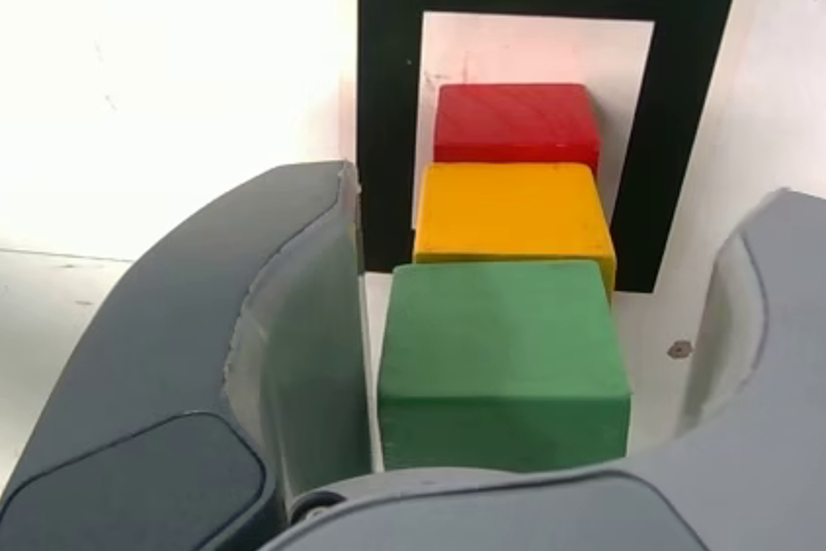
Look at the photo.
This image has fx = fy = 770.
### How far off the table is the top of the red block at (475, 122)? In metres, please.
0.040 meters

